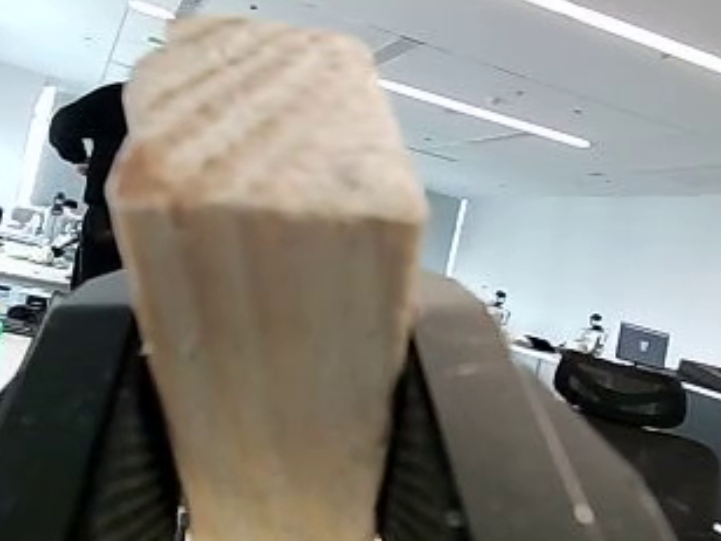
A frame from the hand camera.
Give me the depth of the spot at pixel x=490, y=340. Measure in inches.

2.8

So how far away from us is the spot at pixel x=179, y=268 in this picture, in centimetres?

6.1

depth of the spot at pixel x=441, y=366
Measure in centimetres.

6.8

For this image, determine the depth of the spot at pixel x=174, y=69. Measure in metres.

0.070

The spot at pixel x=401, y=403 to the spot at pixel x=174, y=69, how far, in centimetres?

4.1

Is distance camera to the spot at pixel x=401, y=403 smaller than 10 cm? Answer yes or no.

Yes

